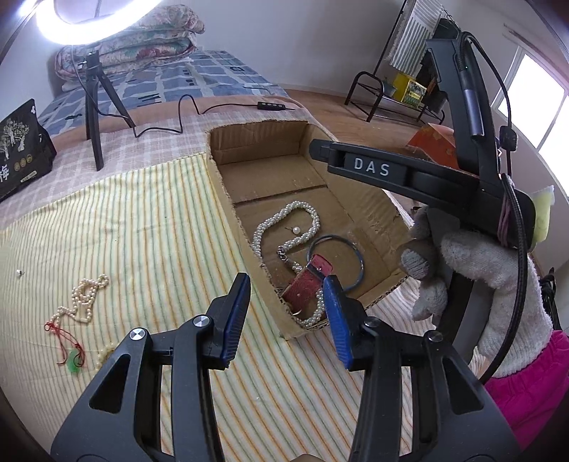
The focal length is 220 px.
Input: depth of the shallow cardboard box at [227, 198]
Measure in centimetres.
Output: 18.9 cm
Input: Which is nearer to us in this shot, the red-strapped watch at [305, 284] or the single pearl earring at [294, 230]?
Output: The red-strapped watch
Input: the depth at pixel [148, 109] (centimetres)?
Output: 37.6 cm
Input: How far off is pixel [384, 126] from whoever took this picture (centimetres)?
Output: 161.1 cm
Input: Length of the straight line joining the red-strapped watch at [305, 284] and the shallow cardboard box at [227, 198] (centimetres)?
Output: 9.9 cm
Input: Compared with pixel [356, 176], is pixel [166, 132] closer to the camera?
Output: No
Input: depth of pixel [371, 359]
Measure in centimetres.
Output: 6.1 cm
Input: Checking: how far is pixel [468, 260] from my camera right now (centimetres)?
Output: 7.5 cm
